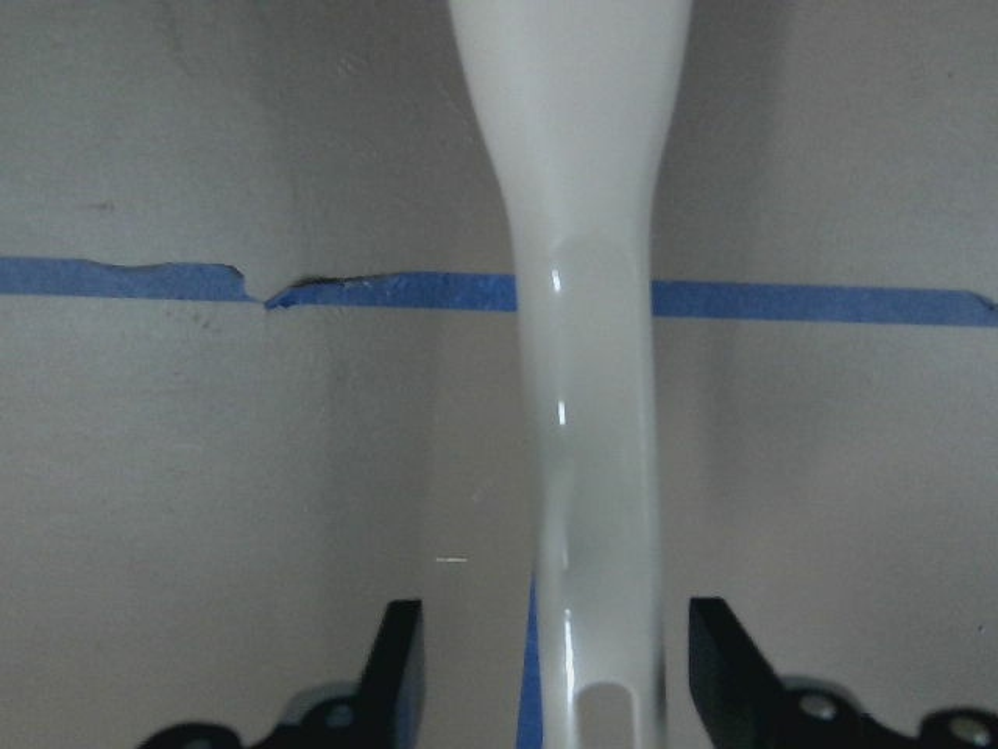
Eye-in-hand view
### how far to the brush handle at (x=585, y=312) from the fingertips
approx. 8.2 centimeters

